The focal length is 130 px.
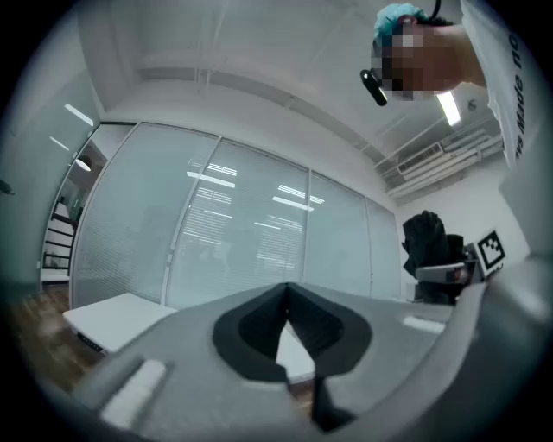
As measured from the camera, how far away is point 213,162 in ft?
4.17

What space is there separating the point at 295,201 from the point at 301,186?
0.26 metres

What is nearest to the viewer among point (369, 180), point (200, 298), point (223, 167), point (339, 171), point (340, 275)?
point (200, 298)

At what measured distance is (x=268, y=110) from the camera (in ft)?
6.21

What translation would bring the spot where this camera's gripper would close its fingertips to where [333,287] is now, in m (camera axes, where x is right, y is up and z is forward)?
(0.675, -0.766, 1.316)

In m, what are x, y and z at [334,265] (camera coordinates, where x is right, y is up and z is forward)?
(0.723, -0.569, 1.516)

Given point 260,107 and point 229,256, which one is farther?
point 260,107

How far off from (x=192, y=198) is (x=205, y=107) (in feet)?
5.21

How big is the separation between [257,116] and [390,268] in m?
3.62

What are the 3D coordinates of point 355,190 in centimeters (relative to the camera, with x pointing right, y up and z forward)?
(139.6, 53.9, 209.7)

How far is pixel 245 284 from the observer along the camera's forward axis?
108.1cm

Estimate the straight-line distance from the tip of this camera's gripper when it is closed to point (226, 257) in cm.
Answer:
110.8

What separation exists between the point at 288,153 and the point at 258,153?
0.45 metres

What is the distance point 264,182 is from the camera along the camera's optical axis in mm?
1449

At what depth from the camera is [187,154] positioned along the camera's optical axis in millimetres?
1177

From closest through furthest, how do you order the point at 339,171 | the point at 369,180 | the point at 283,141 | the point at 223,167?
the point at 223,167, the point at 283,141, the point at 339,171, the point at 369,180

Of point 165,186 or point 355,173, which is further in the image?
point 355,173

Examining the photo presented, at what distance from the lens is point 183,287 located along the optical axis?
0.87 meters

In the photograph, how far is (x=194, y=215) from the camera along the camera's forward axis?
1.07 m

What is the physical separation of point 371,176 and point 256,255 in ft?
9.91

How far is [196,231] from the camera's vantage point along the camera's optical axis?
1.04 m

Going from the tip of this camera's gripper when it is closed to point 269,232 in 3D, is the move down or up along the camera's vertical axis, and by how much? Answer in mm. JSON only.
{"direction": "down", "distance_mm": 70}

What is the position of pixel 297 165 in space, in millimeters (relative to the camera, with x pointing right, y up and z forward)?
(285, 777, 1740)

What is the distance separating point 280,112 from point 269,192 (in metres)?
1.75

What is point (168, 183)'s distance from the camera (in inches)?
40.52

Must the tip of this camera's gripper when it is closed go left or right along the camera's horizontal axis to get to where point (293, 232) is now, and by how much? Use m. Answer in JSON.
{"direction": "right", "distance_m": 0.168}
